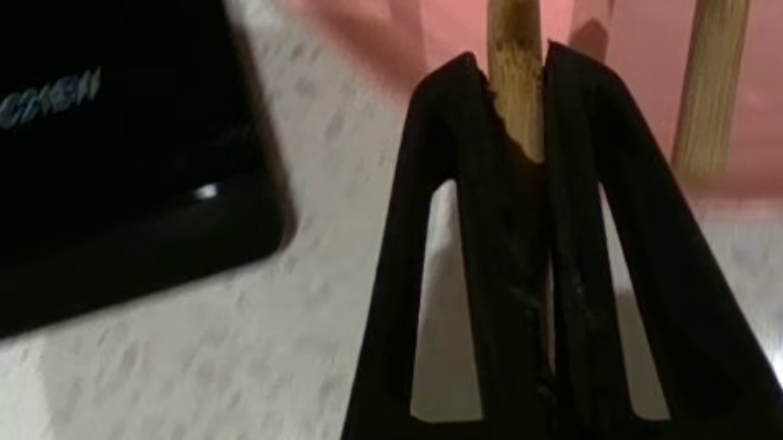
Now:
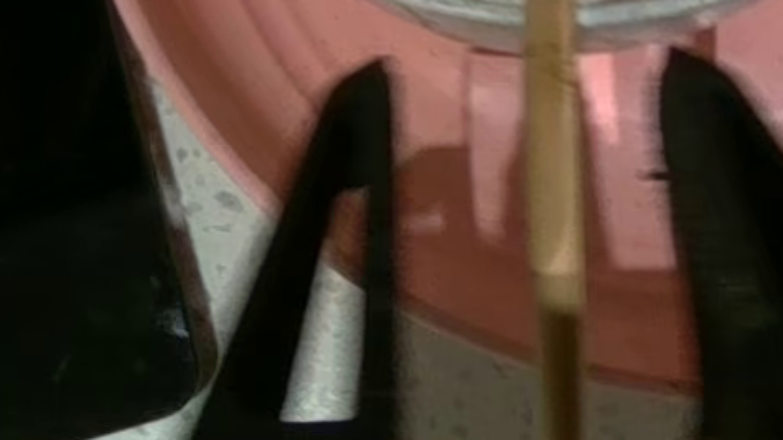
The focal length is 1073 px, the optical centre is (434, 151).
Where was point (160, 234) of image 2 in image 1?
[249, 121]
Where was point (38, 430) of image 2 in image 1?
[143, 281]
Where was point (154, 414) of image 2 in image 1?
[242, 265]
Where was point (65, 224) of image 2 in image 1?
[166, 107]
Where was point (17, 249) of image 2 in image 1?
[125, 128]
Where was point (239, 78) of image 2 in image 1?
out of view
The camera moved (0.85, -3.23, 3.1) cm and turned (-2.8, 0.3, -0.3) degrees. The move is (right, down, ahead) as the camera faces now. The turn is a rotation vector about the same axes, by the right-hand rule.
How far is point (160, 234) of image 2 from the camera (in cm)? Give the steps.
In image 1: (249, 121)
Lens distortion: small
Corrected for the turn = (249, 121) rotated by (2.8, -0.3, 0.3) degrees = (243, 67)
Disparity in y = 67 − 234 = -167 px
Pixels from centre = 67 − 151 = -84 px
Depth = (focal length × move down − pixels from centre × move ahead) / disparity = (1073 × (-3.23) − (-84) × 3.1) / (-167) = (-3465.79 − (-260.4)) / (-167) = -3205.39 / (-167) = 19.2 cm
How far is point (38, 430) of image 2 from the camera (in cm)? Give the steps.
In image 1: (143, 281)
Lens distortion: small
Corrected for the turn = (143, 281) rotated by (2.8, -0.3, 0.3) degrees = (138, 227)
Disparity in y = 227 − 430 = -203 px
Pixels from centre = 227 − 151 = 76 px
Depth = (focal length × move down − pixels from centre × move ahead) / disparity = (1073 × (-3.23) − 76 × 3.1) / (-203) = (-3465.79 − 235.6) / (-203) = -3701.39 / (-203) = 18.2 cm
